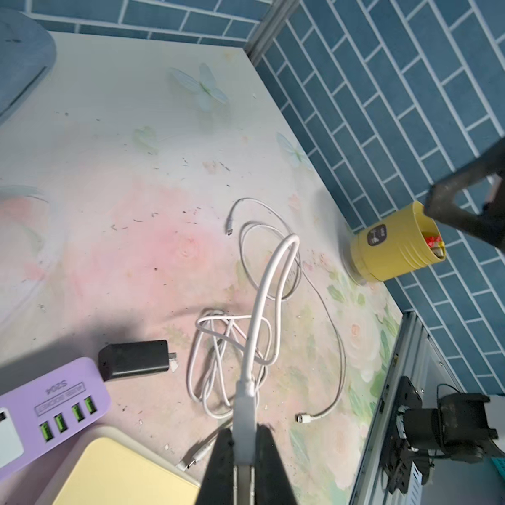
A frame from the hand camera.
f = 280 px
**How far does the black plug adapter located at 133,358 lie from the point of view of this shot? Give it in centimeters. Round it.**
24 cm, roughly.

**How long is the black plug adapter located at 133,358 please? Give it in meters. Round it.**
Estimated 0.06 m.

